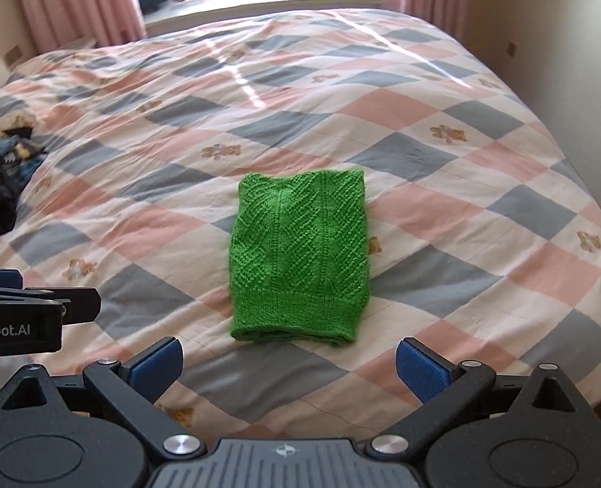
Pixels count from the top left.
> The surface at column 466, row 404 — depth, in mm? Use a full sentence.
The surface at column 466, row 404 is at a depth of 69 millimeters.
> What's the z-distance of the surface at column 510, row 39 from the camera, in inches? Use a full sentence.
In this image, the depth of the surface at column 510, row 39 is roughly 65.6 inches.
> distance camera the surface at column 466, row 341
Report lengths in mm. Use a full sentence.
From the lens, the surface at column 466, row 341 is about 431 millimeters away.
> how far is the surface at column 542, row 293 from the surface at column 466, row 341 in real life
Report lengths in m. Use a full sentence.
Measured in 3D, the distance from the surface at column 466, row 341 to the surface at column 542, row 293 is 0.173 meters.
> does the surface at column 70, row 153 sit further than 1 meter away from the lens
no
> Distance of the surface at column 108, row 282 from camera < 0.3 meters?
no
